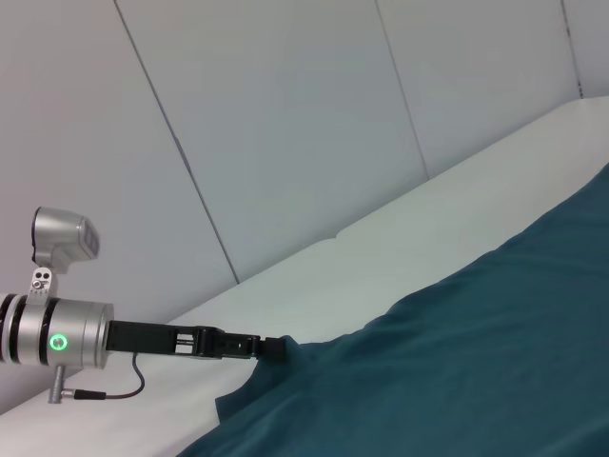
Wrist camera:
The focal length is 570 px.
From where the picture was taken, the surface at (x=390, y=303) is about 62.3 cm away.
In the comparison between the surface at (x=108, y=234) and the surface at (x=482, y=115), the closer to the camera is the surface at (x=108, y=234).
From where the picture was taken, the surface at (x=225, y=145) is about 85.1 cm away.
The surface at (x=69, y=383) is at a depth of 75.5 cm.
